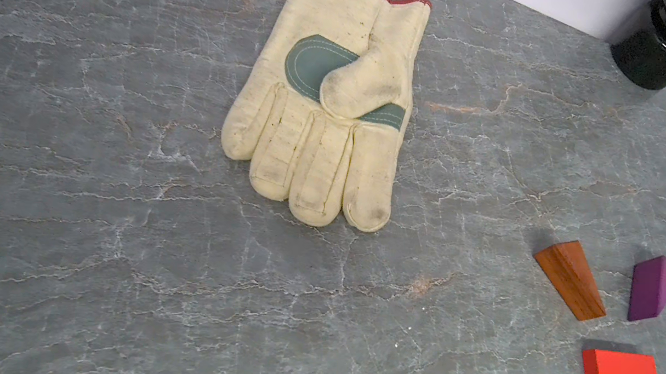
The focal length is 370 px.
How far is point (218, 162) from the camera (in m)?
0.277
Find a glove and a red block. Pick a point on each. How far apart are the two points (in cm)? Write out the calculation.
Glove: at (322, 107), depth ~ 30.8 cm
Red block: at (614, 372), depth ~ 29.3 cm
Gap across the image ~ 30.8 cm
Depth gap = 30.8 - 29.3 = 1.5 cm
Straight-line distance = sqrt(gap across the image**2 + depth gap**2) = sqrt(30.8**2 + 1.5**2) = 30.8 cm
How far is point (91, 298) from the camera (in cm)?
22.5
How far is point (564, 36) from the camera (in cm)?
45.4
